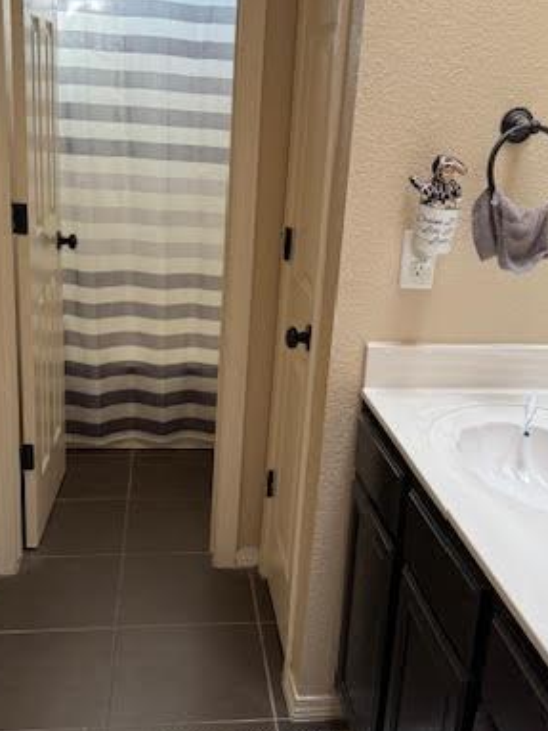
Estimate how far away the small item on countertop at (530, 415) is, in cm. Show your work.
Edges: (533, 393), (526, 437)
Actual span ≈ 9.2 cm
Span in the image = sqrt((533 - 526)^2 + (437 - 393)^2) = 45 px
Focal length ≈ 880 px
Distance = focal length * actual span / span in the image = 880 * 9.2 / 45 = 179.9 cm
